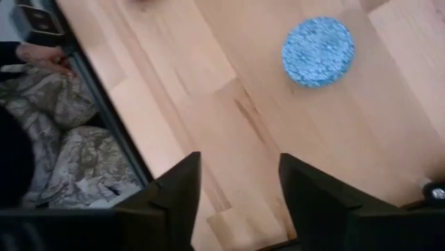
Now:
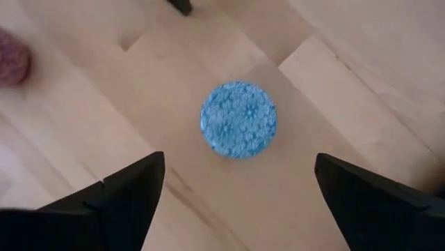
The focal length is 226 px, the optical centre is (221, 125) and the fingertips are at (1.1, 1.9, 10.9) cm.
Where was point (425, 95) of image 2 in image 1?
out of view
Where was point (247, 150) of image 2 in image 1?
[318, 79]
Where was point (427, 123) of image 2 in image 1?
out of view
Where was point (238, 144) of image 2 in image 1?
[310, 73]
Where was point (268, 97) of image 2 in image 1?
[350, 36]
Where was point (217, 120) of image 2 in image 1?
[298, 49]
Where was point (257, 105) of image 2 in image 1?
[337, 42]
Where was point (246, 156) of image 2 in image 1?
[315, 85]
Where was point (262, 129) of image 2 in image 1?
[336, 64]
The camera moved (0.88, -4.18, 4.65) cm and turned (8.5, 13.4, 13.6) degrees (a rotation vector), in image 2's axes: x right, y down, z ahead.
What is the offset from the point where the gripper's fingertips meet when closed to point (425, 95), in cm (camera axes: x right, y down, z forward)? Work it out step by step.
Same point in image 1: out of view, so can't triangulate
Depth by eye ≈ 19.5 cm
Right of the camera ≈ 17.8 cm
Down from the camera ≈ -2.6 cm
From the fingertips = (right, down, depth) - fingertips = (17.8, -2.6, 19.5) - (1.1, 1.9, 10.9) = (16.7, -4.5, 8.6) cm
Would closing now pinch that exact spot? no
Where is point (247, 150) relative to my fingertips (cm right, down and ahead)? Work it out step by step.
Same point in image 1: (318, 79)
Lens distortion: small
With the camera's turn undone = (318, 79) rotated by (-8.5, -13.4, -13.6) degrees = (251, 101)
Parallax in y = 101 - 150 = -49 px
Pixels from centre = 101 - 125 = -24 px
Depth = (focal length * move down - pixels from centre * move ahead) / parallax = (226 * (-4.18) - (-24) * 4.65) / (-49) = (-944.68 - (-111.6)) / (-49) = -833.08 / (-49) = 17.0 cm
Right of the camera = (x - centre x) * depth / focal length = (247 - 221) * 17.0 / 226 = 2.0 cm
Down from the camera = (y - centre y) * depth / focal length = (150 - 125) * 17.0 / 226 = 1.9 cm
From the fingertips = (right, down, depth) - fingertips = (2.0, 1.9, 17.0) - (1.1, 1.9, 10.9) = (0.9, 0.0, 6.1) cm
Would closing now pinch that exact spot? no
